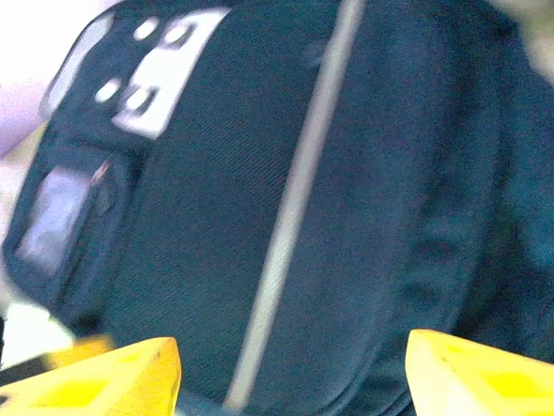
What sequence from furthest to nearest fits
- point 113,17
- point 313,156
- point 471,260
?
point 113,17 → point 313,156 → point 471,260

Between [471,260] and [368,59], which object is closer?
[471,260]

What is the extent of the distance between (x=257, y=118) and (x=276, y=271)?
0.09 metres

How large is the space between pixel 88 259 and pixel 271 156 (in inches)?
6.39

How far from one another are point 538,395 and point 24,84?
62.1 centimetres

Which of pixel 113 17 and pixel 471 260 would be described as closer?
pixel 471 260

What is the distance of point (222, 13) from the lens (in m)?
0.26

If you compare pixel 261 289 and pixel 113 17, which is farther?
pixel 113 17

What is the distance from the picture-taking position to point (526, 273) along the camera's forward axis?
0.537 feet

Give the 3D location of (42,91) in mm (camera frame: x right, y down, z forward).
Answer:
(-330, -164, 518)

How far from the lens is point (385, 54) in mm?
185

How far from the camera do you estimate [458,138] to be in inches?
6.78

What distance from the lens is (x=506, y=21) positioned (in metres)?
0.21

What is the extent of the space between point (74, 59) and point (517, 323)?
0.38m

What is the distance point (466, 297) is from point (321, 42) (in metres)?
0.15

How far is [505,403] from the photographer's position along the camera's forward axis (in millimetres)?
57

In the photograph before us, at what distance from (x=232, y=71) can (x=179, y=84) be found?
0.151 ft

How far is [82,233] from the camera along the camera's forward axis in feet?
0.90

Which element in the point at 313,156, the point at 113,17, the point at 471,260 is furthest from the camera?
the point at 113,17

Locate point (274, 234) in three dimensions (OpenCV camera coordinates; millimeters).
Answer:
(-1, 14, 189)

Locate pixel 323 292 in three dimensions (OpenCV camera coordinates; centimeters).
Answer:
(2.2, 4.0, 17.4)

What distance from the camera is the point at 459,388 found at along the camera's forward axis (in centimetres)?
6.5

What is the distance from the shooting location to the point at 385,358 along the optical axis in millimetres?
169
